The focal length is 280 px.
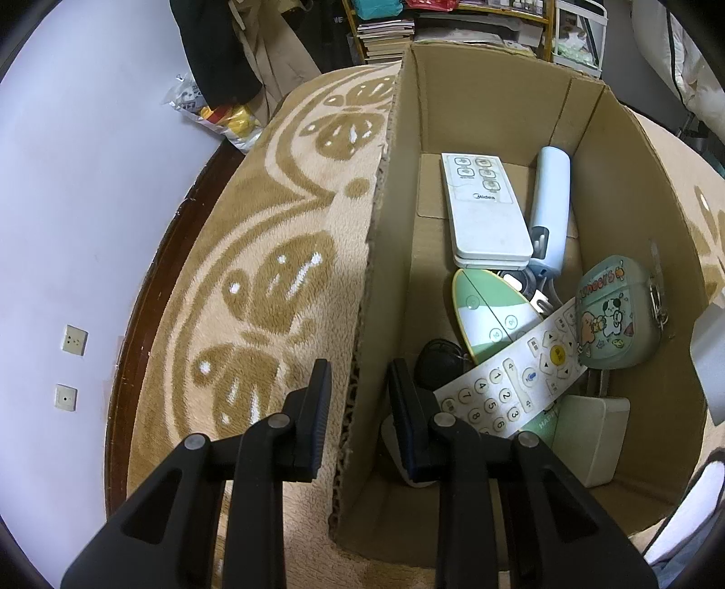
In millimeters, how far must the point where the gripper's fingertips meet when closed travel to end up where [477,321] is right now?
73

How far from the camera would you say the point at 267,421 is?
7.5 centimetres

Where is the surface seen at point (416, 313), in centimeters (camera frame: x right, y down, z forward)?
(3.7, 1.1, 17.7)

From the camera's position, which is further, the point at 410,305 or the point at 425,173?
the point at 425,173

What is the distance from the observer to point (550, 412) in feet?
0.43

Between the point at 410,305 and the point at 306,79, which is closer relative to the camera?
the point at 410,305

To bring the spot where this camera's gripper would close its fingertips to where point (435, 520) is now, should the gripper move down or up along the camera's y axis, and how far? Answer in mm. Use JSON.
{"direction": "down", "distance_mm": 96}

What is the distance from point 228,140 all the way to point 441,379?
1273 mm

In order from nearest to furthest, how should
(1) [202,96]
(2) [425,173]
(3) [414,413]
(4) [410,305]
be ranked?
(3) [414,413], (4) [410,305], (2) [425,173], (1) [202,96]

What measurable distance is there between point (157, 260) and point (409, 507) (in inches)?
42.73

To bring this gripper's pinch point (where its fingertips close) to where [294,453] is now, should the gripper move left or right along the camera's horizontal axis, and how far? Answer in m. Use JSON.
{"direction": "left", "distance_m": 0.018}

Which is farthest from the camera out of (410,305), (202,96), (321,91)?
(202,96)

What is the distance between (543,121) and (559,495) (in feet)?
0.75

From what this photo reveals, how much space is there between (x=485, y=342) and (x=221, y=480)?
5.55 inches

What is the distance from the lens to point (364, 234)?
0.22 m

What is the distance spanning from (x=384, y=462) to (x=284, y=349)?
0.11 m

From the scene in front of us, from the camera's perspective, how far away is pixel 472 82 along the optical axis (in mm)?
137

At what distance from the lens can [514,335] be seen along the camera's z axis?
0.14 m

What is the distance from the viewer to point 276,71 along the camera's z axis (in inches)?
28.14

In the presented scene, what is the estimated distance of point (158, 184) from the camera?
76.6 centimetres

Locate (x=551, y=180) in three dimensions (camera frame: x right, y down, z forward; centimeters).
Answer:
(14.2, -8.6, 15.8)

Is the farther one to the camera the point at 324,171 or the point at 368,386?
the point at 324,171

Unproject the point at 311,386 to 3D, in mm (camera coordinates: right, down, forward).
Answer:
(-17, 32, 95)

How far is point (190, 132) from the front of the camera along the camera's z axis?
31.58 inches

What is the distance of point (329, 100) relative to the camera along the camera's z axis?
0.33m

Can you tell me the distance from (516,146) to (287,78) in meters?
0.95

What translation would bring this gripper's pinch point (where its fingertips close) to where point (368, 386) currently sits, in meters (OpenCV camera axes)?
(0.003, -0.004, -0.039)
